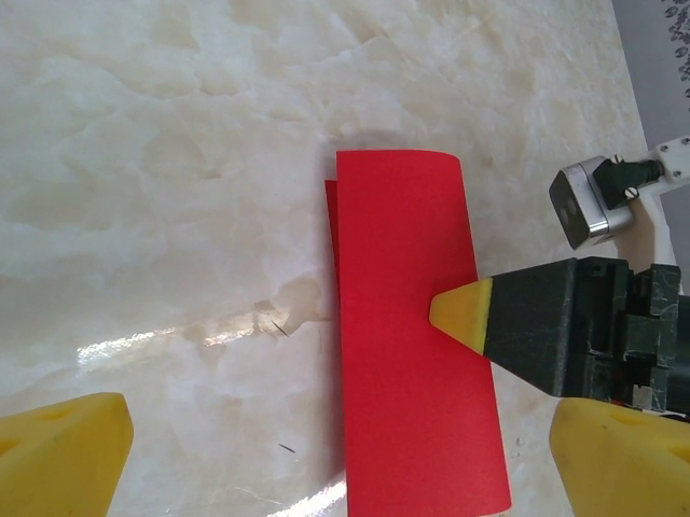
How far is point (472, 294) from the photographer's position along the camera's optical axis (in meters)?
0.19

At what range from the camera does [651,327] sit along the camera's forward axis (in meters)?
0.16

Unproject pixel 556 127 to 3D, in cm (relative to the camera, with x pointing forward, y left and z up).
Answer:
(42.3, -22.0, 13.5)

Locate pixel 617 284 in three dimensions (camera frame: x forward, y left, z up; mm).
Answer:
(163, -109, -9)

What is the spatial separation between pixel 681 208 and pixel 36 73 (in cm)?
72.6

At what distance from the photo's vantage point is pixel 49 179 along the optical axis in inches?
6.52

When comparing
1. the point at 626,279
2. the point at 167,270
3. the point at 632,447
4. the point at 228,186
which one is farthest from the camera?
the point at 228,186

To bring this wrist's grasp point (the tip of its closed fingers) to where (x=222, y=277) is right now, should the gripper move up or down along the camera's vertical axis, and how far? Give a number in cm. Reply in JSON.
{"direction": "up", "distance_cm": 2.7}

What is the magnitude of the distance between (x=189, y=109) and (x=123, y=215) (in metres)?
0.06

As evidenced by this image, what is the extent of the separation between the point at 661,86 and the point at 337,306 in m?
0.62

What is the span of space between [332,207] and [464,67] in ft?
0.64

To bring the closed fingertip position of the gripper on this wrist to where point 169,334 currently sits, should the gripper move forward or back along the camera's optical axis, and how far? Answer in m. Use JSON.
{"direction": "forward", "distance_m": 0.089}

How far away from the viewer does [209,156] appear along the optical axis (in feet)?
0.67

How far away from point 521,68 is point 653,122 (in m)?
0.32

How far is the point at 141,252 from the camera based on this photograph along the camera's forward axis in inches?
7.13

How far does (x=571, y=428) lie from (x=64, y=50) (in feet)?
0.73

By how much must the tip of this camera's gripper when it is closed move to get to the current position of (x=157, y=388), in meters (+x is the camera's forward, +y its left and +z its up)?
(0.083, 0.076, -0.019)

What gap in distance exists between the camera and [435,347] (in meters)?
0.22

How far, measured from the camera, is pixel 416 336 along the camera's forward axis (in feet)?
0.72

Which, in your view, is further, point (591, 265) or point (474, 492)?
point (474, 492)

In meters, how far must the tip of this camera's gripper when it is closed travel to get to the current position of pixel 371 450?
0.12

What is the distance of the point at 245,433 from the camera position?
0.19 m

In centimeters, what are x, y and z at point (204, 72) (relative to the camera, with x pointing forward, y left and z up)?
(21.1, 6.7, 9.5)

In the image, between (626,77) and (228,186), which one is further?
(626,77)

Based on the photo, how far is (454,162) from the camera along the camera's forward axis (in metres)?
0.25

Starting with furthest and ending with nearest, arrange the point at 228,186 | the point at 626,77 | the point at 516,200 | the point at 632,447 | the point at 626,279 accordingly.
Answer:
the point at 626,77 > the point at 516,200 > the point at 228,186 > the point at 626,279 > the point at 632,447

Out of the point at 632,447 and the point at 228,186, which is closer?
the point at 632,447
